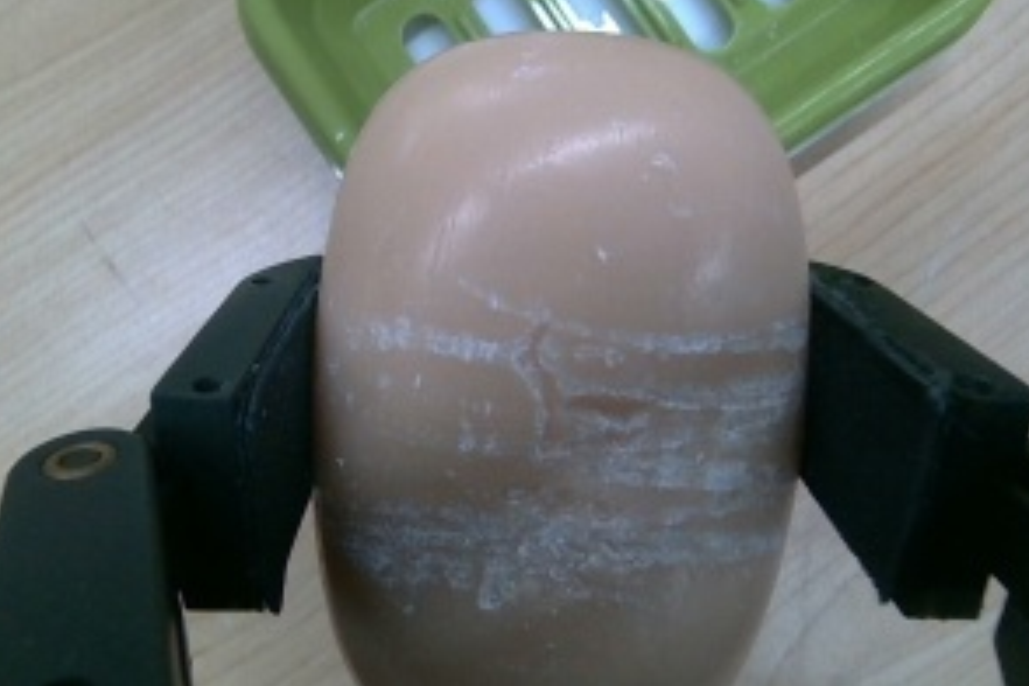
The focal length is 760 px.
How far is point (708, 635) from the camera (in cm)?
7.5
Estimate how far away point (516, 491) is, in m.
0.070
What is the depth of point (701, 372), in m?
0.069
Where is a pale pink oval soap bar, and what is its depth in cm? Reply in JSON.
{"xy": [561, 306], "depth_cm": 6.8}
